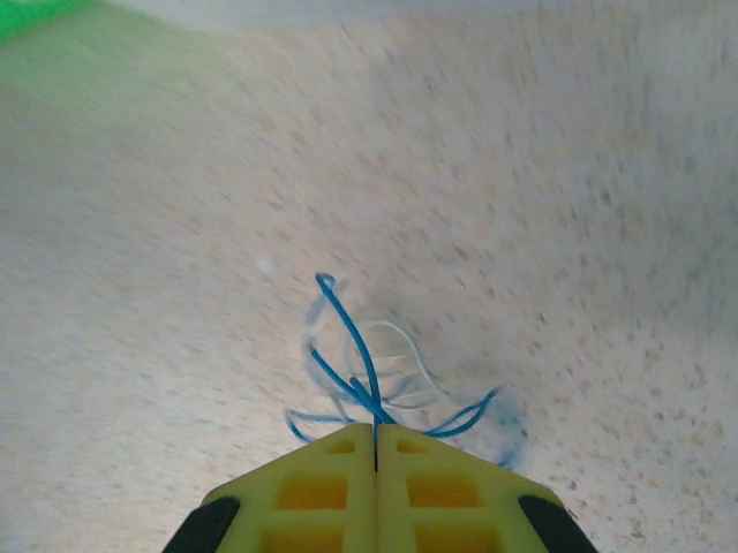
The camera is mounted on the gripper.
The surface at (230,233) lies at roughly 0.26 m from the camera.
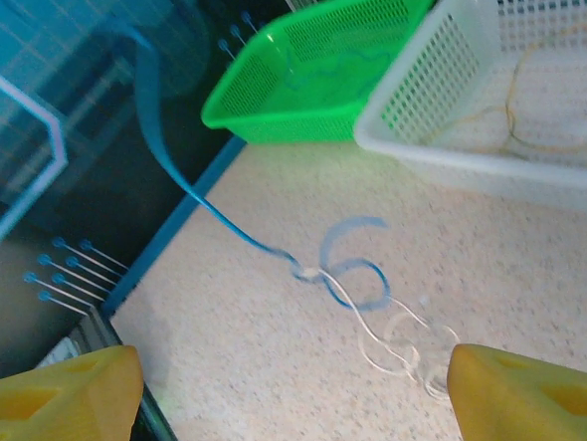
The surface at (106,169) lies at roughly 0.67 m from the camera.
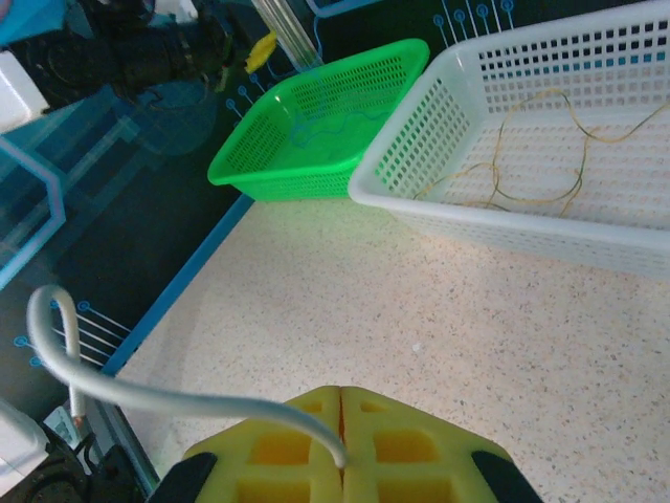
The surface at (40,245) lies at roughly 0.63 m from the camera.
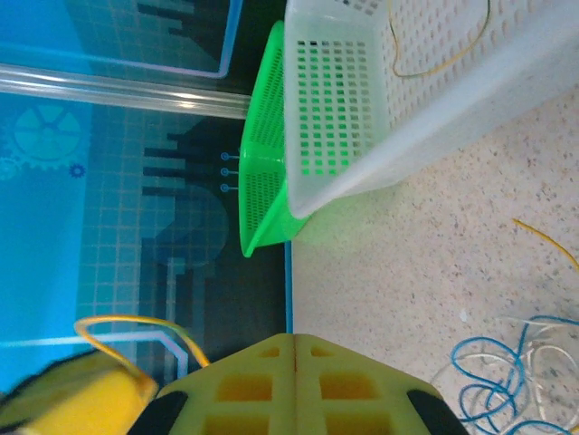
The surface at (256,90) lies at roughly 0.62 m from the camera.
